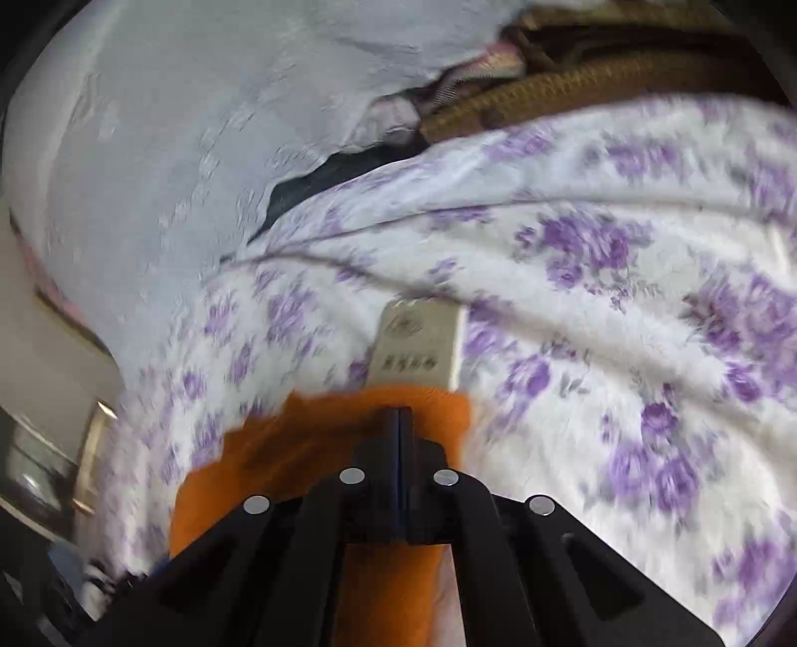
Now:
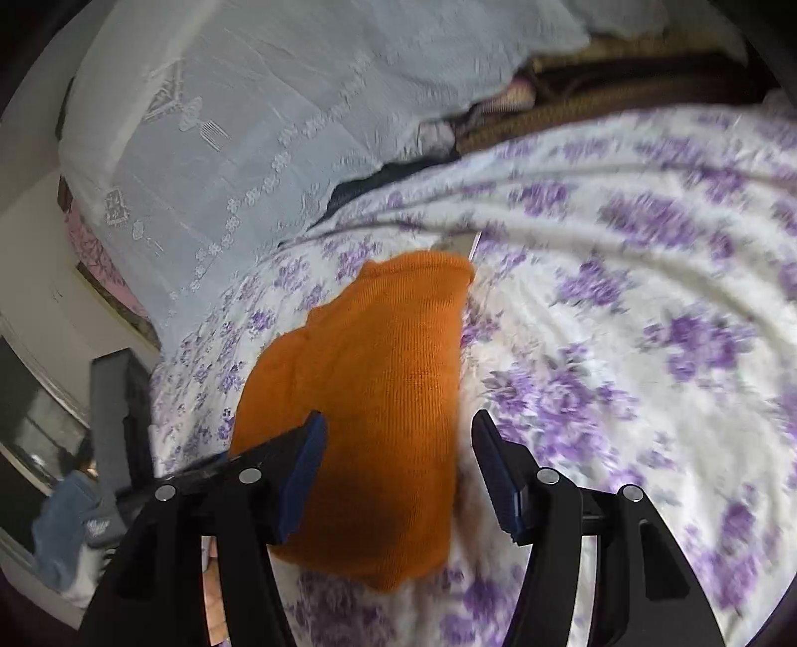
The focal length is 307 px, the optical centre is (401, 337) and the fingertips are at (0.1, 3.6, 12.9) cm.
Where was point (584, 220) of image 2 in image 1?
[656, 314]
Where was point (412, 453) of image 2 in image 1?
out of view
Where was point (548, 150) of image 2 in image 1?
[581, 152]
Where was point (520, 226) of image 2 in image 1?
[539, 315]
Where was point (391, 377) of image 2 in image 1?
out of view
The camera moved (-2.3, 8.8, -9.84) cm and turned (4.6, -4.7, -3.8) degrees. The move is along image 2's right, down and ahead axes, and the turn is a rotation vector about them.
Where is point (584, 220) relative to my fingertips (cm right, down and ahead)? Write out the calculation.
Match in image 1: (656, 314)
Lens distortion: too large to triangulate
Estimated depth ≈ 17.7 cm
Right of the camera ≈ 13.0 cm
Down from the camera ≈ -8.3 cm
From the fingertips = (right, down, depth) - fingertips = (13.0, -8.3, 17.7) - (0.1, 3.6, 12.9) = (12.9, -11.9, 4.8) cm
Would the fingertips close on that exact spot? no
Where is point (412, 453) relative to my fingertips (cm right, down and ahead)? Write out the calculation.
Match in image 1: out of view, so can't triangulate
Estimated depth ≈ 12.1 cm
Right of the camera ≈ 0.5 cm
Down from the camera ≈ 4.8 cm
From the fingertips = (right, down, depth) - fingertips = (0.5, 4.8, 12.1) - (0.1, 3.6, 12.9) = (0.4, 1.2, -0.8) cm
Would the fingertips close on that exact spot? yes
